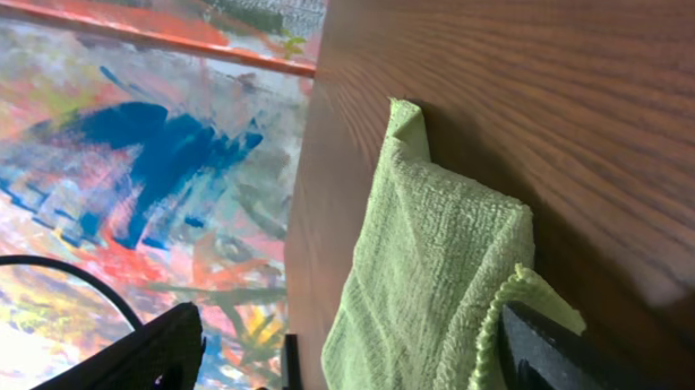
Query: Could you figure out which of point (514, 155) and point (182, 133) is farther away?
Result: point (182, 133)
Query: Give the 3D distance separating point (597, 61) and point (514, 155). [mm] No need to be exact.
Result: roughly 47 mm
Query: what's the real distance point (546, 275) to point (146, 20)
[mm] No need to be exact.
Result: roughly 1072 mm
